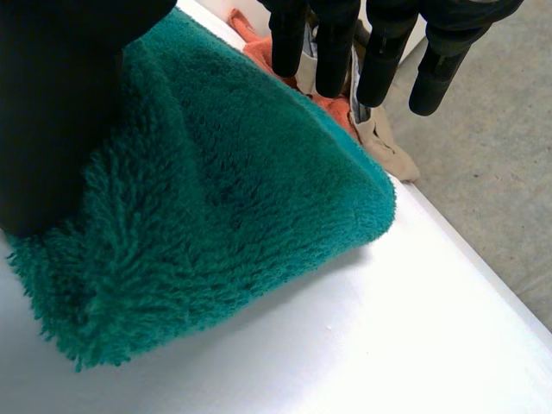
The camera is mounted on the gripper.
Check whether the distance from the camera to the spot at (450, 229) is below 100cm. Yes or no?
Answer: Yes.
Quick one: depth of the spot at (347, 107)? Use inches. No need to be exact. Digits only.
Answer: 18
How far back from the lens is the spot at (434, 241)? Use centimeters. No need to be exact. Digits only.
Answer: 41
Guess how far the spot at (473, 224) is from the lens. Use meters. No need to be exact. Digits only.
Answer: 0.66
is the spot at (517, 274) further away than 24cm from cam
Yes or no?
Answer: Yes.
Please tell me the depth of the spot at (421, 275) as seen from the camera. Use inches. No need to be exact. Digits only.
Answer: 11
